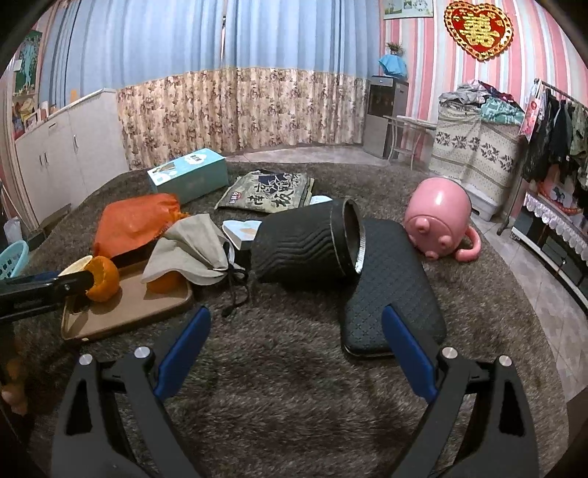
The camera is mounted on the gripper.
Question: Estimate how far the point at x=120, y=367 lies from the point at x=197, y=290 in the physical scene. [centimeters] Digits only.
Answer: 12.5

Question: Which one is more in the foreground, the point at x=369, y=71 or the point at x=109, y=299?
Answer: point at x=109, y=299

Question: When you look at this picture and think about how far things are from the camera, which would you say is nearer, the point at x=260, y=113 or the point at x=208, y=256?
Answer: point at x=208, y=256

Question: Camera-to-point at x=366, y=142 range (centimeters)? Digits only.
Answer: 257.7

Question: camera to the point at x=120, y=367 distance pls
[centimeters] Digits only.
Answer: 5.1

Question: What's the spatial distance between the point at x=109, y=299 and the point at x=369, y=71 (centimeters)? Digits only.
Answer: 314.2

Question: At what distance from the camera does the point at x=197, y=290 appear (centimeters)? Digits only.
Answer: 17.4

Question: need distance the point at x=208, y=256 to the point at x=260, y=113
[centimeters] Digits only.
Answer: 235.4

